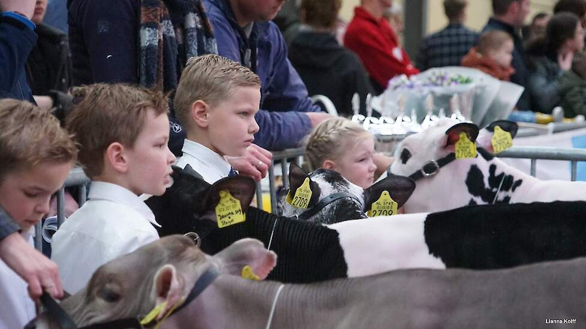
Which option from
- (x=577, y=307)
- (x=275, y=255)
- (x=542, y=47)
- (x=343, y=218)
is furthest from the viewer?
(x=542, y=47)

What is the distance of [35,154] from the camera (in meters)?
2.13

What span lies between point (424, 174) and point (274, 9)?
0.99 meters

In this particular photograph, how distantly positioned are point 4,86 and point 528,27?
320 inches

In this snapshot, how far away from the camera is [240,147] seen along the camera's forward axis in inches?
121

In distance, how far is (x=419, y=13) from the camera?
12.9m

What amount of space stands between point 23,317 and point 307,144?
1.78m

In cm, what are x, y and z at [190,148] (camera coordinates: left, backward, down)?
(36, -305, -6)

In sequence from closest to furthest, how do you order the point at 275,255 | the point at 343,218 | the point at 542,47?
the point at 275,255 → the point at 343,218 → the point at 542,47

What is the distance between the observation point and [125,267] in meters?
1.99

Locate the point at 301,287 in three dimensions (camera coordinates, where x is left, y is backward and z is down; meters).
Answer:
(-0.02, -2.01, 0.28)

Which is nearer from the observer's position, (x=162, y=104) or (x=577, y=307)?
(x=577, y=307)

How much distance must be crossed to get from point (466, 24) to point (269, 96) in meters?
9.87

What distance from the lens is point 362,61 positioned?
769cm

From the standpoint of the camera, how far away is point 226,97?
119 inches

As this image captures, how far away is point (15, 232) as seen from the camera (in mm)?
2041

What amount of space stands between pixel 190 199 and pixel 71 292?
510 millimetres

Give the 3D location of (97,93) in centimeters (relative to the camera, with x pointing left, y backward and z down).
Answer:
(58, -257, -21)

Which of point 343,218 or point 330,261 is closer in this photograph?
point 330,261

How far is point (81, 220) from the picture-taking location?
95.6 inches

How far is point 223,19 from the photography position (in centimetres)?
387

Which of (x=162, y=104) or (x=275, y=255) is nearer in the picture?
(x=275, y=255)

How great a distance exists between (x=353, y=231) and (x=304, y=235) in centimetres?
15
